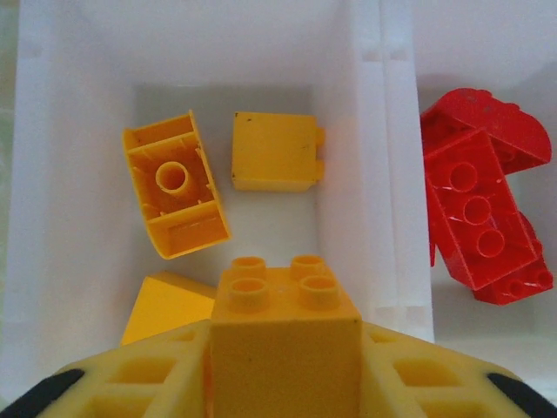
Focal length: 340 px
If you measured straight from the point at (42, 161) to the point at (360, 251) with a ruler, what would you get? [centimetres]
10.6 cm
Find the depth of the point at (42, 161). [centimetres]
10.7 cm
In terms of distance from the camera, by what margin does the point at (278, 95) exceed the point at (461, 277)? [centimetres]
3.7 cm
